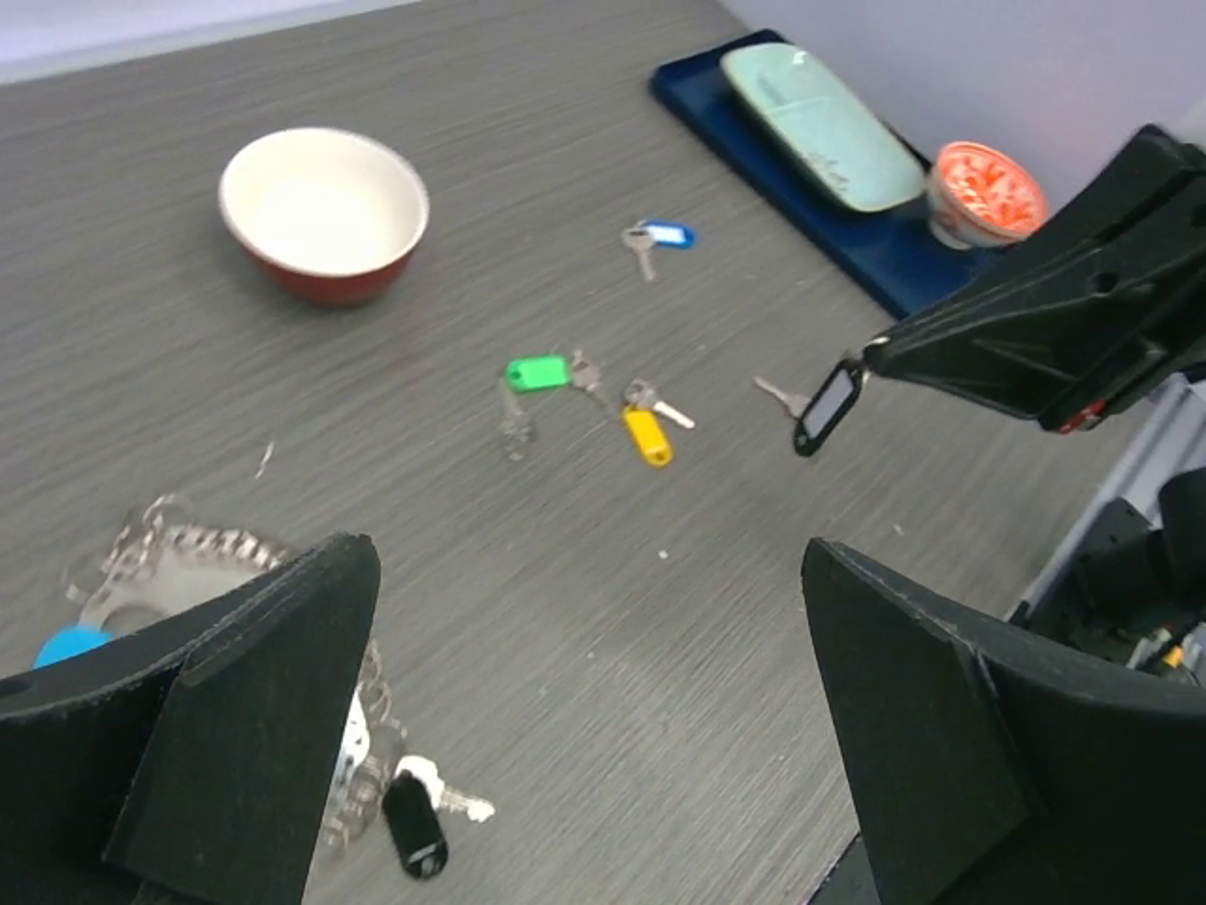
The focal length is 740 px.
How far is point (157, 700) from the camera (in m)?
0.074
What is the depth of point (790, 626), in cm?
46.3
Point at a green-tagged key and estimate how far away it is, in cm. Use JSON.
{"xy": [541, 372], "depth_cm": 49.2}
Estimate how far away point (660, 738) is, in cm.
40.6
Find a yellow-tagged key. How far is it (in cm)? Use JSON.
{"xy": [651, 442], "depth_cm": 49.4}
